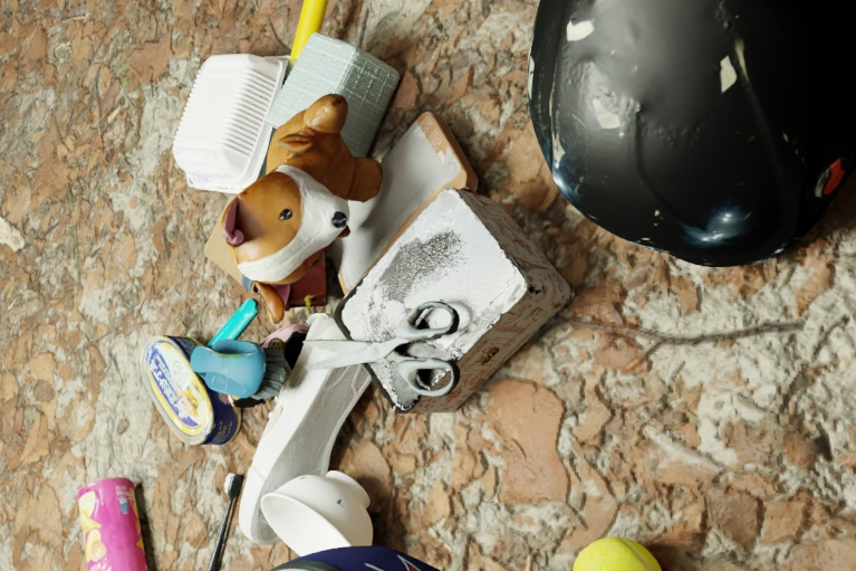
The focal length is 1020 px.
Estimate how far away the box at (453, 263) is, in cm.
95.4
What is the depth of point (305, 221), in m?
0.880
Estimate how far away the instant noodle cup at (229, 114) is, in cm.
121.4
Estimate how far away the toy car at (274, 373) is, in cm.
108.7
